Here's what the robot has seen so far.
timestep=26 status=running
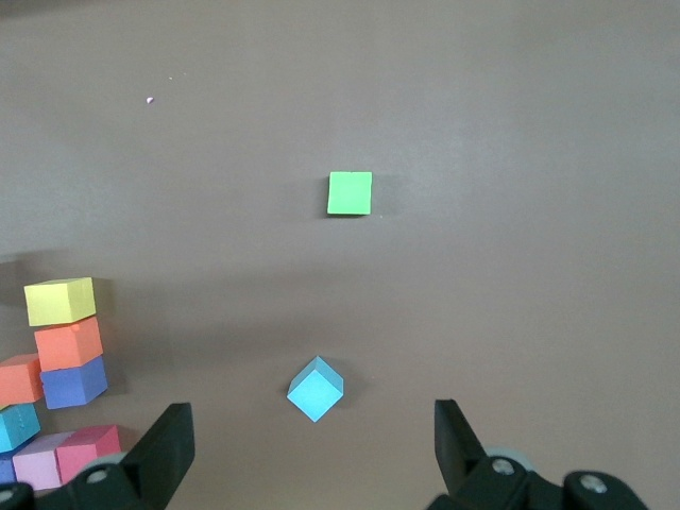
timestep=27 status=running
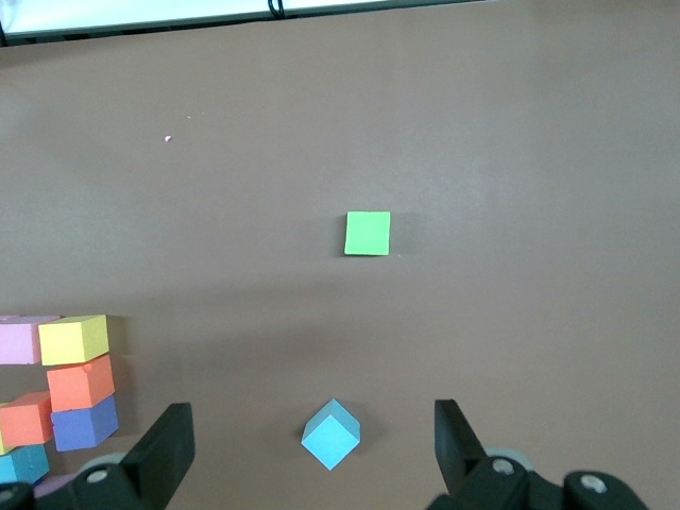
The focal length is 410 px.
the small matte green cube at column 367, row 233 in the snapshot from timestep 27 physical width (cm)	6
